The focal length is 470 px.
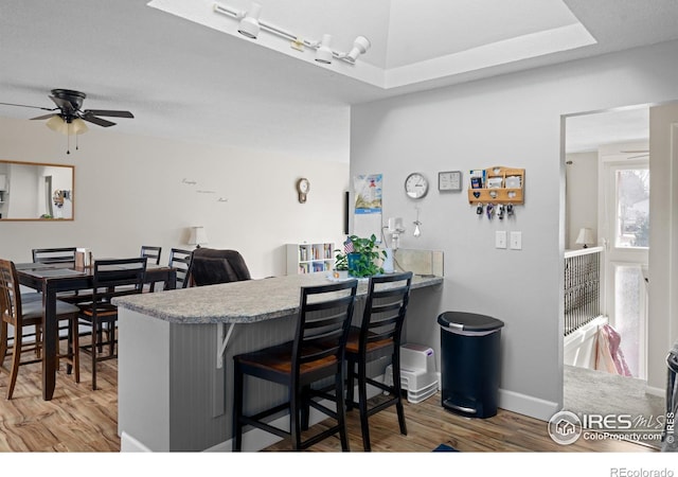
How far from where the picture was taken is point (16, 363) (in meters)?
3.27

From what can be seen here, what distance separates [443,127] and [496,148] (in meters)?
0.44

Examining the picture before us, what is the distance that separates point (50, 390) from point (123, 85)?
2.23m

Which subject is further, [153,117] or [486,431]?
[153,117]

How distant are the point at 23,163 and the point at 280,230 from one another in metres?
3.50

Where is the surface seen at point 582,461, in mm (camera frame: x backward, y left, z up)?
(-924, -473, -434)

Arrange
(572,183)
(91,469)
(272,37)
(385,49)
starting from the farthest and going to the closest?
(572,183) → (385,49) → (272,37) → (91,469)

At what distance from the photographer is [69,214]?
5.02 m

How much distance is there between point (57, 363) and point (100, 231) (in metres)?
1.91

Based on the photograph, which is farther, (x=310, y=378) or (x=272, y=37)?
(x=272, y=37)

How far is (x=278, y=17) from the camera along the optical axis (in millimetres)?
2631

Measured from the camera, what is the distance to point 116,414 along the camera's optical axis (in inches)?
117

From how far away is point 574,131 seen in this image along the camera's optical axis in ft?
17.7

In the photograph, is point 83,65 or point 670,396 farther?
point 83,65

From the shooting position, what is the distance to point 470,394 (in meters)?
2.95

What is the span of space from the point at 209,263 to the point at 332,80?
2293mm

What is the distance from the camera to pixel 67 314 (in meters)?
3.46

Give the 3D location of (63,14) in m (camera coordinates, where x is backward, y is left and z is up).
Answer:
(-2.26, 1.31, 1.07)

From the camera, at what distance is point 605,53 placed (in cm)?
269

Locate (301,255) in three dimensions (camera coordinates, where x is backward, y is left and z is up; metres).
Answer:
(-7.41, 0.59, -0.27)

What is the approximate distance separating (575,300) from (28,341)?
5.88 metres

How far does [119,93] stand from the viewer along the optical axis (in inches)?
149

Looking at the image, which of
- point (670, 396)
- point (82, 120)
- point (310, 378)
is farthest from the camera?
point (82, 120)
